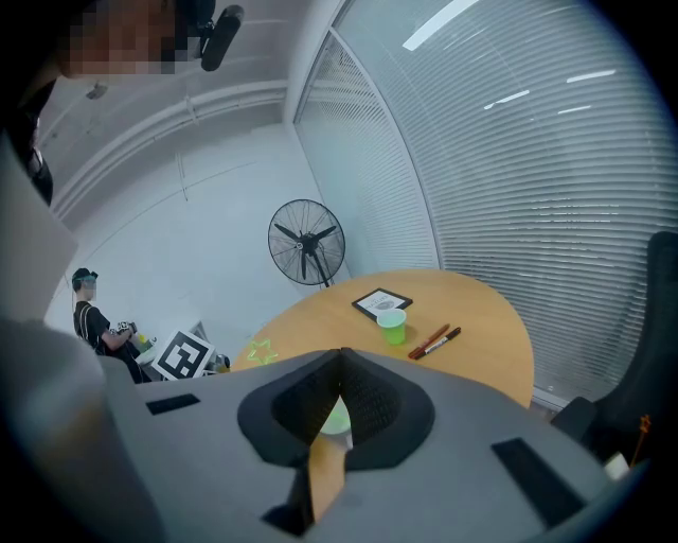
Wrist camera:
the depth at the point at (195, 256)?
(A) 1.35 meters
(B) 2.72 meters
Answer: (A)
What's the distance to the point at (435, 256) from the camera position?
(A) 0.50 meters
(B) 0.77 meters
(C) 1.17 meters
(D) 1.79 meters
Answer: (B)
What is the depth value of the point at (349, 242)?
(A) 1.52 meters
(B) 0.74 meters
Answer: (A)
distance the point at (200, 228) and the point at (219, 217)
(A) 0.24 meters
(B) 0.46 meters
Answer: (A)
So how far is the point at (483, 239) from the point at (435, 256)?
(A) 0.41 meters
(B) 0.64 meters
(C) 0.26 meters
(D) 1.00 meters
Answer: (C)
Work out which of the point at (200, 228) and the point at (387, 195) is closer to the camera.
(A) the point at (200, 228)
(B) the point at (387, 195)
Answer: (B)
